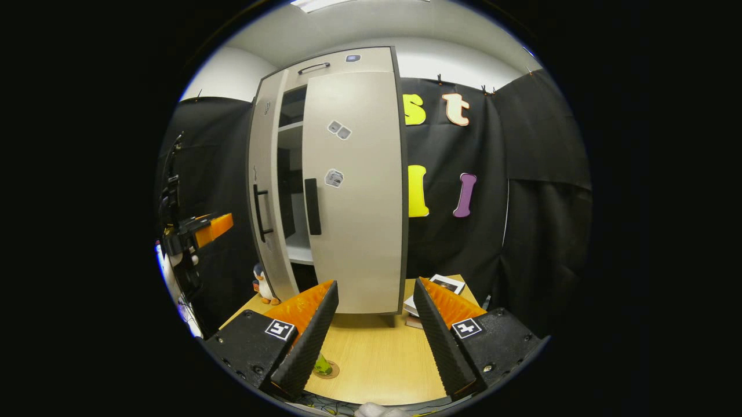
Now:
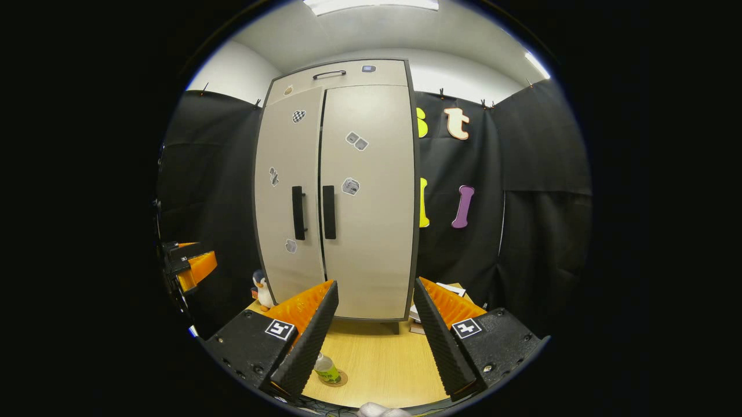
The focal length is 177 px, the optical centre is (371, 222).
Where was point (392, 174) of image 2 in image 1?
[377, 163]
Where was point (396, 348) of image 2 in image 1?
[391, 341]
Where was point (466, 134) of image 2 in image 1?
[466, 120]
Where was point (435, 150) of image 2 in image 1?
[434, 137]
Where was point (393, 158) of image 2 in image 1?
[378, 147]
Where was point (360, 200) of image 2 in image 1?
[344, 192]
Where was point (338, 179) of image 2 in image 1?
[321, 171]
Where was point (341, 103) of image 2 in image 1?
[322, 93]
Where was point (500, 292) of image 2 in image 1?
[503, 285]
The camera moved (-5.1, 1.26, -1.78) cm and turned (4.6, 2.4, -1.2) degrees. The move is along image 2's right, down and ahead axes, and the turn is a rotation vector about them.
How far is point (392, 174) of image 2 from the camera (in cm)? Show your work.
Same point in image 1: (377, 163)
Lens distortion: too large to triangulate
Depth by eye: about 41.6 cm
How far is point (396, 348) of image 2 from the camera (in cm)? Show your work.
Same point in image 1: (391, 341)
Lens distortion: too large to triangulate
Depth by eye: about 44.2 cm
